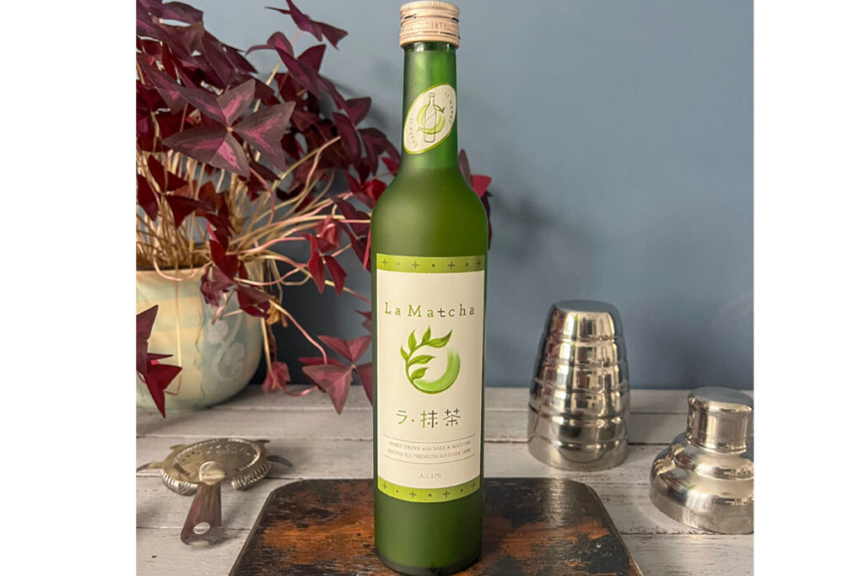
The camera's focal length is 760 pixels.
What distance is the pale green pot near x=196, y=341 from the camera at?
About 23.8 inches.

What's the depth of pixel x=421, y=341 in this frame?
Depth: 16.1 inches.

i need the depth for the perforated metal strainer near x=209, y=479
It's 19.7 inches away.

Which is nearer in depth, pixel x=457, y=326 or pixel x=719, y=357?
Pixel x=457, y=326 is in front.

